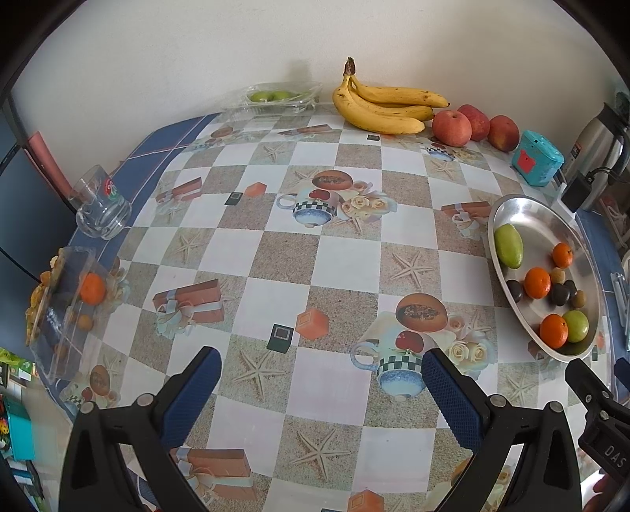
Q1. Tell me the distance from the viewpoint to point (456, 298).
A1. Approx. 217 millimeters

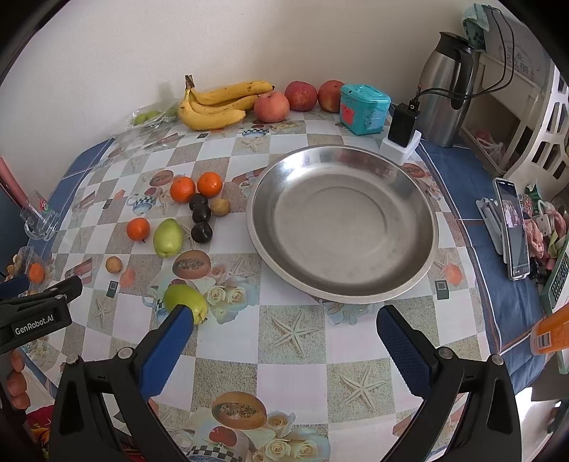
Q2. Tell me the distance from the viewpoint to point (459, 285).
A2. Approx. 208 millimeters

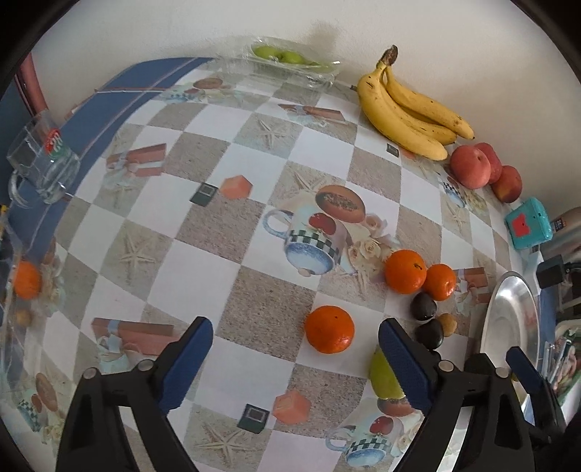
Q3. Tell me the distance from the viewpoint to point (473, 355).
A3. Approx. 179 millimeters

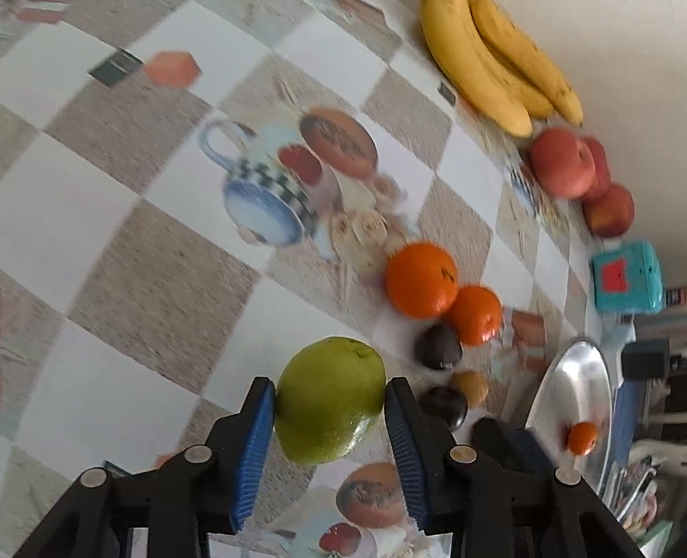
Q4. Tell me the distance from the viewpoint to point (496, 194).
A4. Approx. 267 millimeters

